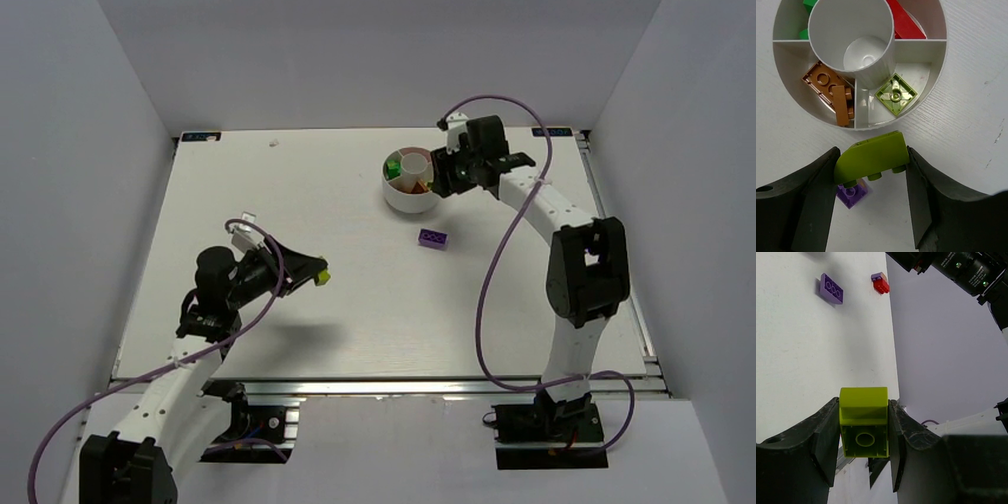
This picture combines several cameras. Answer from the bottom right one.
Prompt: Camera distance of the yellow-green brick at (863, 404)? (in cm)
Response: The depth is 13.1 cm.

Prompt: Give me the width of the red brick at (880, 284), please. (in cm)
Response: Around 4.3 cm, I'd say.

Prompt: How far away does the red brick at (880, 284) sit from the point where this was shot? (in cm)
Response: Depth: 63.4 cm.

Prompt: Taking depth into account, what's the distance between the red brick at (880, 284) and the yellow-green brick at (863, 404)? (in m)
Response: 0.592 m

